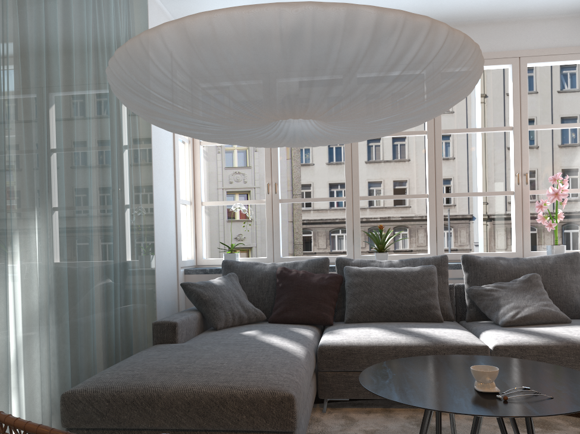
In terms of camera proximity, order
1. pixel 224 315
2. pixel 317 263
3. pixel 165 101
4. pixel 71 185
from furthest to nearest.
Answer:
pixel 317 263
pixel 224 315
pixel 71 185
pixel 165 101

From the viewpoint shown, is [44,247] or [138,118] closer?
[44,247]

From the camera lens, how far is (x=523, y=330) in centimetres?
309

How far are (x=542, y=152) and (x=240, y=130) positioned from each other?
5342cm

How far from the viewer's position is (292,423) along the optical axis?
6.45 feet

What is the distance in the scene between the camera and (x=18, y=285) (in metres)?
2.17

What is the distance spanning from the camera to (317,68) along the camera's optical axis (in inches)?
63.8

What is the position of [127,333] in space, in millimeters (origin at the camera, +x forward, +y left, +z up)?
(3169, 993, -710)

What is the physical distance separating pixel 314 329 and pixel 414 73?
83.7 inches

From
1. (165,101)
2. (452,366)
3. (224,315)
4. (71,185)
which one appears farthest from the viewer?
(224,315)

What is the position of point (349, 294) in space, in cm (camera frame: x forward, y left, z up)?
(363, -41, -54)

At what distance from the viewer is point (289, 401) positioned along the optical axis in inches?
77.6

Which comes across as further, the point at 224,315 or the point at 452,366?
the point at 224,315

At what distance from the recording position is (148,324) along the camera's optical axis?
138 inches

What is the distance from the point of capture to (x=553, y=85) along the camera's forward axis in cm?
4947

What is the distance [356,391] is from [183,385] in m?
1.18

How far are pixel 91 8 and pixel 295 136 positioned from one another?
1.47 m

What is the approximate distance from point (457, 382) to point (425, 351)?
1.06m

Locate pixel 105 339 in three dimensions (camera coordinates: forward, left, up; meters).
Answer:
(2.89, 1.03, -0.68)

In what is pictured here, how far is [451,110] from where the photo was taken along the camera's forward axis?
56.0 meters

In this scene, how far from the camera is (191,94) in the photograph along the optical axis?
1.79 metres

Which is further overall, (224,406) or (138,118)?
(138,118)

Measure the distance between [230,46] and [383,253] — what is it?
292 cm
